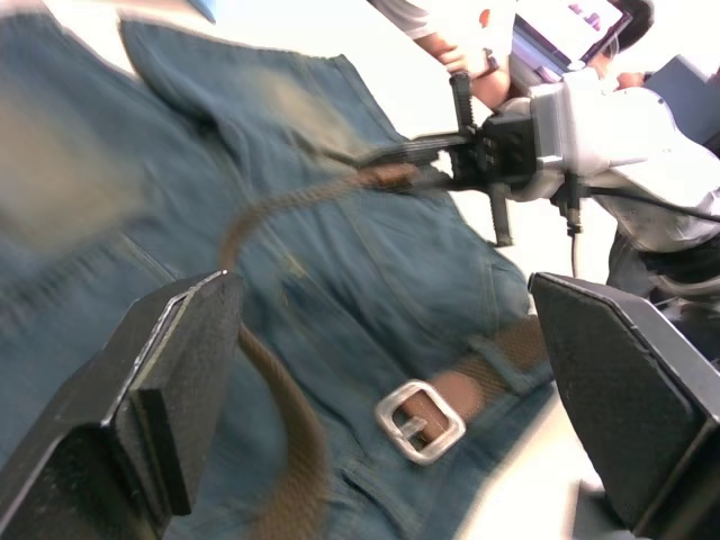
Before I do anything, I need to know how wide the silver buckle is. Report lengths in millimeters. Format: JSON
Answer: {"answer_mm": 50}
